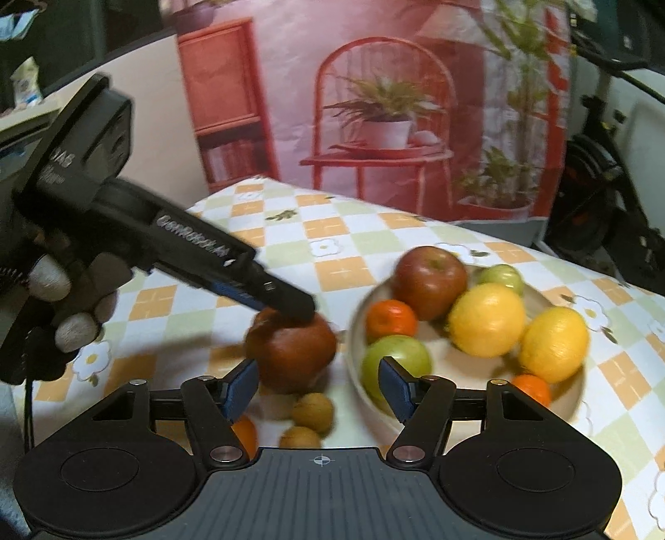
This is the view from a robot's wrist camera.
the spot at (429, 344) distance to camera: 0.237 meters
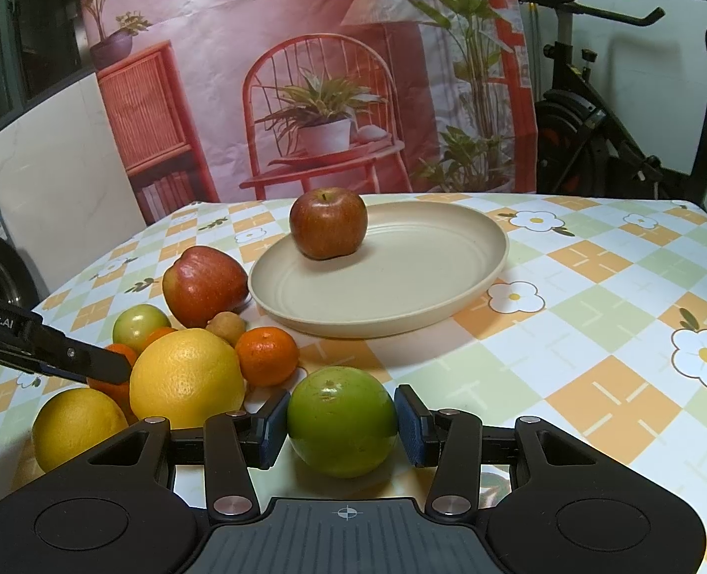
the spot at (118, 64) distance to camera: 0.652 meters
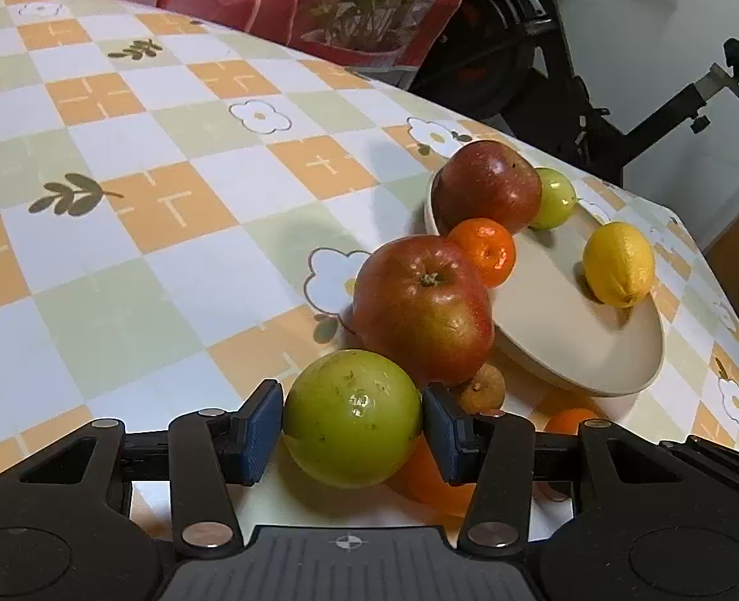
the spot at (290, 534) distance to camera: 0.062 meters
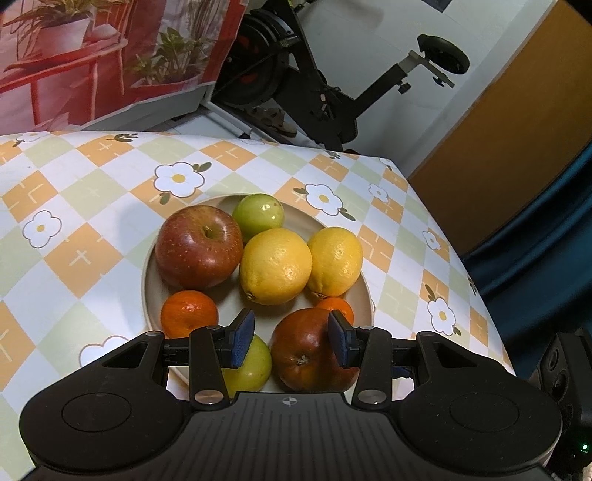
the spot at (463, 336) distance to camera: 0.313 meters
